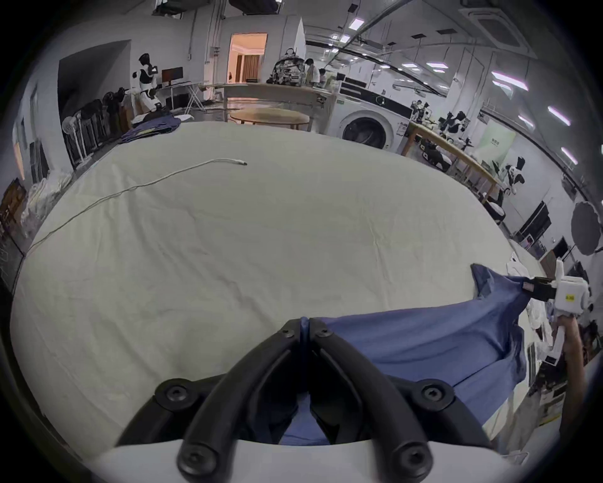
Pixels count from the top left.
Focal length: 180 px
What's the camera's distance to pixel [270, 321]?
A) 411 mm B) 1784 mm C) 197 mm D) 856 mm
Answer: C
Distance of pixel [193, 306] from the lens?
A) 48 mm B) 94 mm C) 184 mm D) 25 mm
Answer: C
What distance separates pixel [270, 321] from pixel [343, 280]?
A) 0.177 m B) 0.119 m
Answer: B
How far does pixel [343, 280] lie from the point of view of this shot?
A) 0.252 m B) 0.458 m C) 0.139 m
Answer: A
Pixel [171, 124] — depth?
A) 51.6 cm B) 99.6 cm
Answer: A
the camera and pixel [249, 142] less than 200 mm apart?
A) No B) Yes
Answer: A
